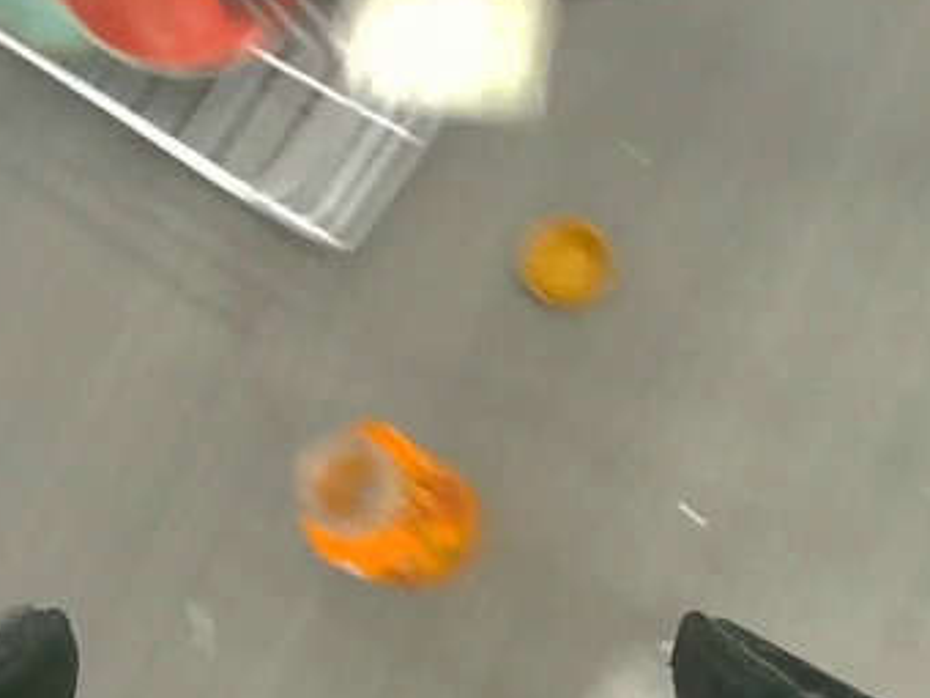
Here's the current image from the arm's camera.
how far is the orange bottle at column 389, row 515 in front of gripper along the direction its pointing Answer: 0.172 metres
